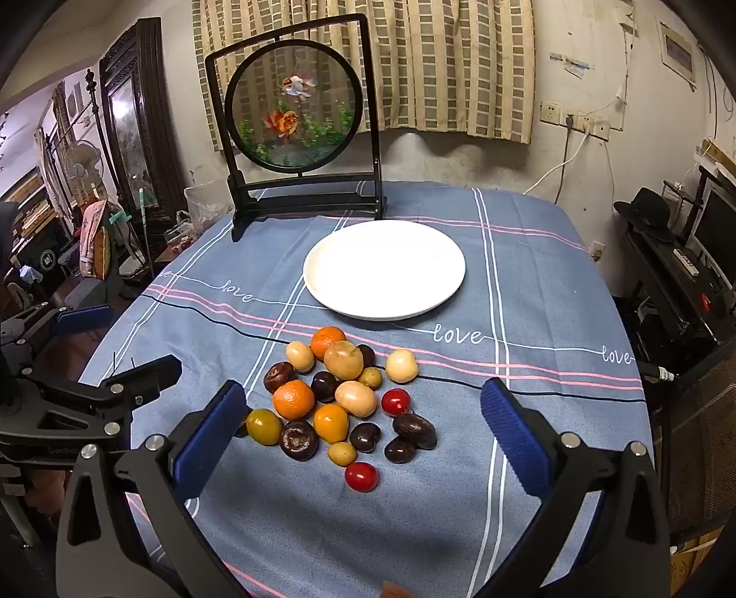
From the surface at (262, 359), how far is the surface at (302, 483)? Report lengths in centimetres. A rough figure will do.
18
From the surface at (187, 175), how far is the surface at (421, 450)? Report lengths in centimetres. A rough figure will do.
188
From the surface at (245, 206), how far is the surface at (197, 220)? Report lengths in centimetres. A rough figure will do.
74
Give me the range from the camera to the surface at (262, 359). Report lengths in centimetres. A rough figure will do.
37
